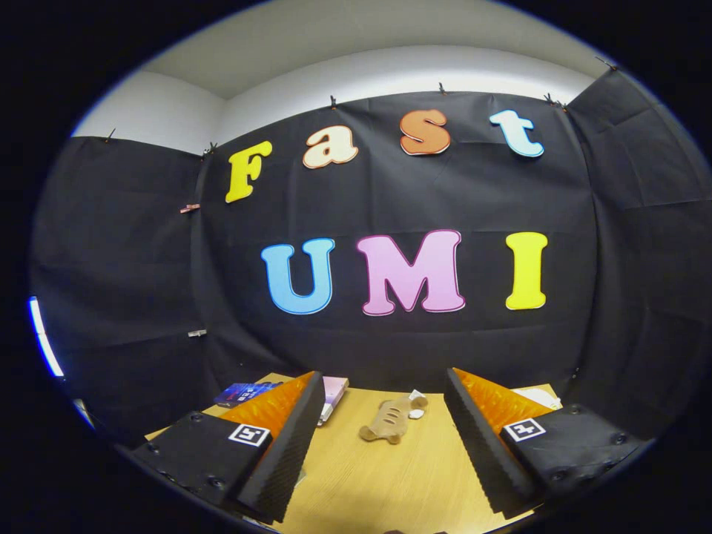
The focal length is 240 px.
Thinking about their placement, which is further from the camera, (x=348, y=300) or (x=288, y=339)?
(x=288, y=339)

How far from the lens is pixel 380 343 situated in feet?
2.753

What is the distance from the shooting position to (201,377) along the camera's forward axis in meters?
0.959

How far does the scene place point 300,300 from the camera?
0.939 m

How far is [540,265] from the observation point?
26.25 inches

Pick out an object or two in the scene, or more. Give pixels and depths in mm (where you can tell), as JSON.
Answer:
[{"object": "wooden table", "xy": [380, 483]}, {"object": "dark blue packet", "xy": [242, 394], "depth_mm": 703}]

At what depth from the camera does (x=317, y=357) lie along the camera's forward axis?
93.2cm

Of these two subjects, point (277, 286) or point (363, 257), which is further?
point (277, 286)

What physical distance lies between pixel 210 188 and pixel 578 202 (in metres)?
1.777

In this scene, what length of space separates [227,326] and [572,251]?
1.583 meters

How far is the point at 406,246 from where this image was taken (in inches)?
31.79

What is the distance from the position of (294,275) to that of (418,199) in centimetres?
57.1

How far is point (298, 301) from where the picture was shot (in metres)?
0.942

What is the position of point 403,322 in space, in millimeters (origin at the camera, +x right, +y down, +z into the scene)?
(161, 223, 813)

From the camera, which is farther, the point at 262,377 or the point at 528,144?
the point at 262,377

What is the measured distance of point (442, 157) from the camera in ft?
2.537

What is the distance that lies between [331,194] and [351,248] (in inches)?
10.17

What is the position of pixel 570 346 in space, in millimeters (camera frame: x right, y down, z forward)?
(809, 346, 608)
